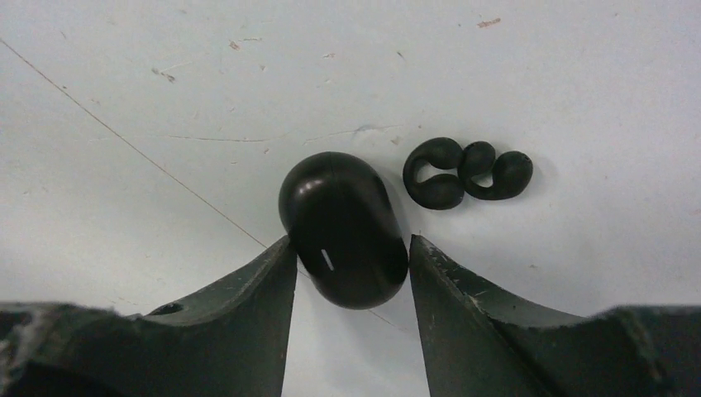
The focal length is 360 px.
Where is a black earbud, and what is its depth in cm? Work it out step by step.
Pixel: (436, 193)
Endpoints: (431, 139), (434, 209)
Size in the image = sqrt((434 - 431)^2 + (209 - 139)^2) = 70 px
True size: about 2.6 cm
Distance from the camera = focal length * true size / size in the image = 360 * 2.6 / 70 = 13.4 cm
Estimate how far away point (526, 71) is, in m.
0.124
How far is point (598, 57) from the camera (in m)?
0.122
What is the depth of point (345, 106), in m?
0.127
